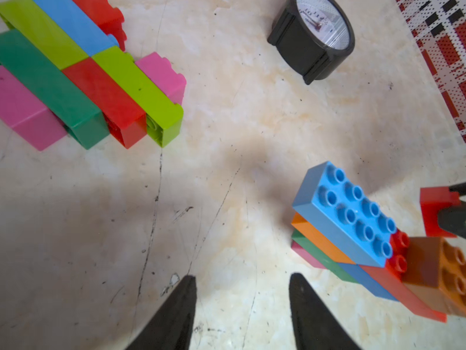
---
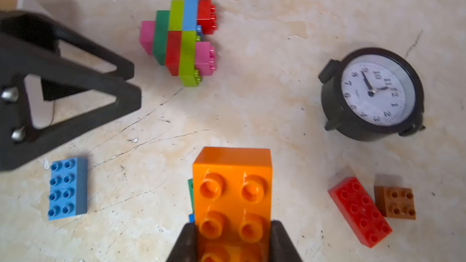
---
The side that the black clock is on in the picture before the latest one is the right.
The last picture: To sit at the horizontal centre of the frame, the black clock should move left.
